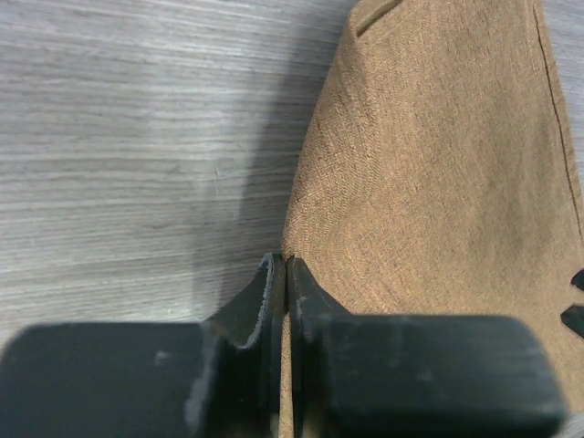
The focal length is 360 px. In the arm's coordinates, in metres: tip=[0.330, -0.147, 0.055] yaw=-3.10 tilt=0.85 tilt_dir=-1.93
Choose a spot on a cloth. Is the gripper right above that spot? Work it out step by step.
Cloth: pixel (436, 198)
Spot straight below the gripper: (253, 247)
Gap right in the image ≈ 0.125 m
Gap up in the image ≈ 0.024 m
Image right, in the arm's axes = (cos(yaw), sin(yaw)) = (cos(-3.10), sin(-3.10)) = (-0.999, -0.042)
Image up, in the arm's axes = (-sin(yaw), cos(yaw)) = (0.042, -0.999)
Move = gap right * image right + gap up * image up = 0.125 * (-0.999, -0.042) + 0.024 * (0.042, -0.999) = (-0.124, -0.029) m
Goal = tip + move = (0.330, -0.147) + (-0.124, -0.029) = (0.206, -0.176) m
Distance to move = sqrt((-0.124)^2 + (-0.029)^2) = 0.127 m
Lined up (within 0.02 m)? 0.127 >= 0.02, so no
